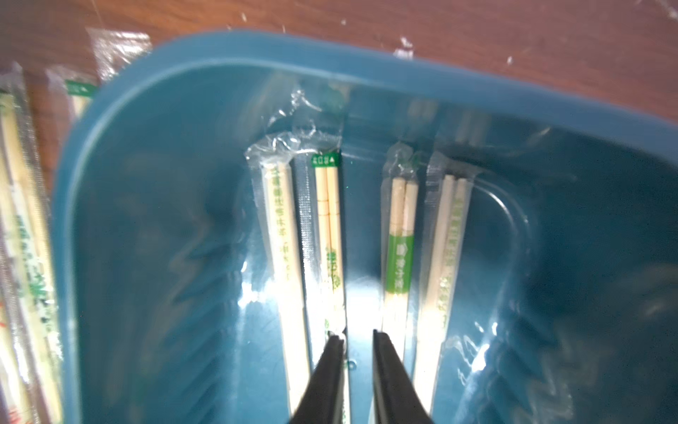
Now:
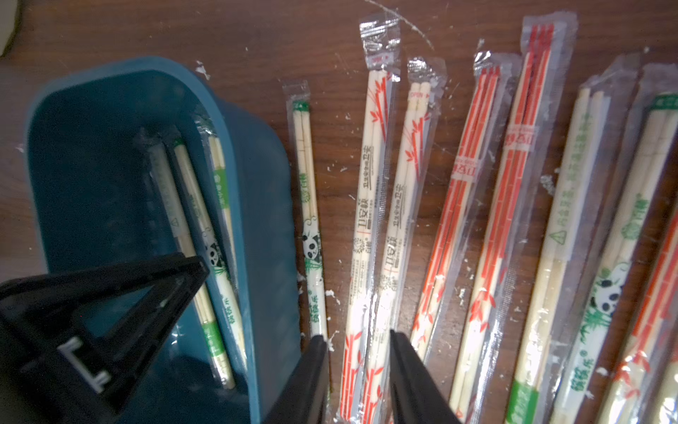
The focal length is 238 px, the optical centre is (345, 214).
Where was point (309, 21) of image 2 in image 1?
[626, 55]
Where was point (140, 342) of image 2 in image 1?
moved
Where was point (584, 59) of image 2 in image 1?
out of view
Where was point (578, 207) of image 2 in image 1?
out of view
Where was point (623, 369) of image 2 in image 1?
out of view
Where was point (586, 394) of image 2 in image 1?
out of view
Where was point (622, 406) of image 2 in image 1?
out of view
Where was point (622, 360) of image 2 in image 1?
out of view
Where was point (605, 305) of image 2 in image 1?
out of view
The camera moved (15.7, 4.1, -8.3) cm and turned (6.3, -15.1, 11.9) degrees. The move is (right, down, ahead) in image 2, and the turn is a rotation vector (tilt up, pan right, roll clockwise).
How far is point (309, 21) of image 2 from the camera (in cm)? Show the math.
In image 1: (626, 55)
Lens distortion: small, but non-square pixels can throw off triangulation
Depth by eye ≈ 16.2 cm
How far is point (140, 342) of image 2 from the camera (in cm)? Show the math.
In image 1: it moved, so can't triangulate
Depth by eye ≈ 13.0 cm
